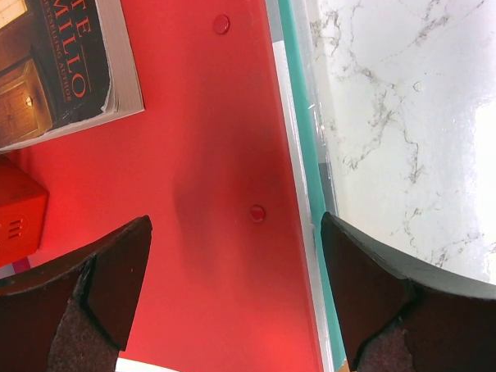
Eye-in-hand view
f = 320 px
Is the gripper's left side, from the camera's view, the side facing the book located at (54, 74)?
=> yes
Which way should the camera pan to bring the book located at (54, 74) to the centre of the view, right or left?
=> left
